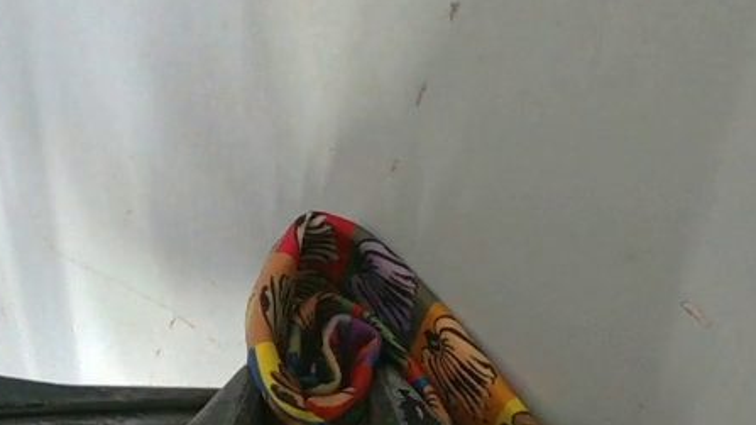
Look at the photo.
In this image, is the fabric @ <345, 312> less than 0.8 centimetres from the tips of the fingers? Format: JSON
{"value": false}
